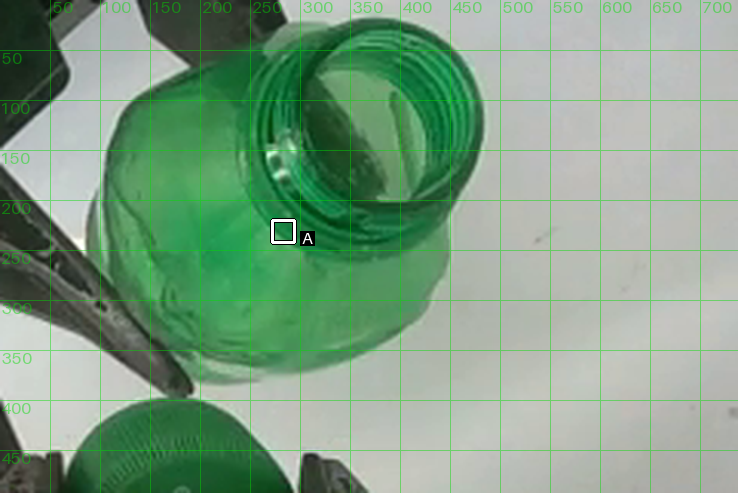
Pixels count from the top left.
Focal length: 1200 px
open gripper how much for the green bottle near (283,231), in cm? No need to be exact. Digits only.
6

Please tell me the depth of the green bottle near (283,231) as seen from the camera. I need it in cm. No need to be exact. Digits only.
17

